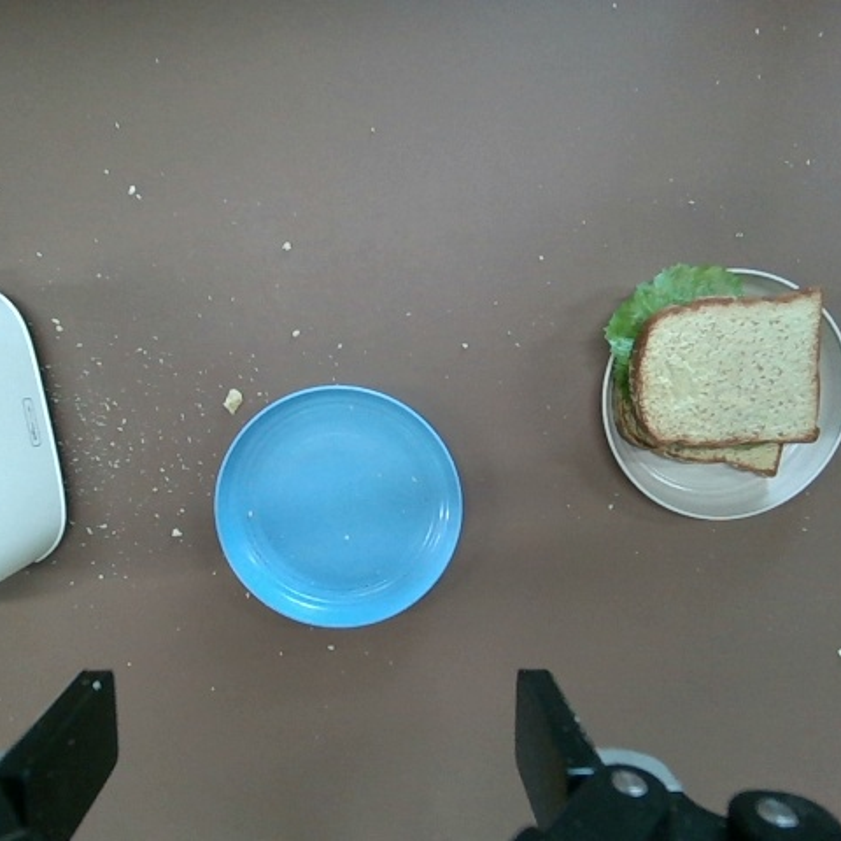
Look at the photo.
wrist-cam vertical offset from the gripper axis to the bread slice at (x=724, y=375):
Up: 71 mm.
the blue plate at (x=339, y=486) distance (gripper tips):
396 mm.
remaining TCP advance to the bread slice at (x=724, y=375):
342 mm.
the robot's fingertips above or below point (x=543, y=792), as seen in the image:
Above.
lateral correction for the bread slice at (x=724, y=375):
Right.
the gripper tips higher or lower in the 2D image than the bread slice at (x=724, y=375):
Lower.
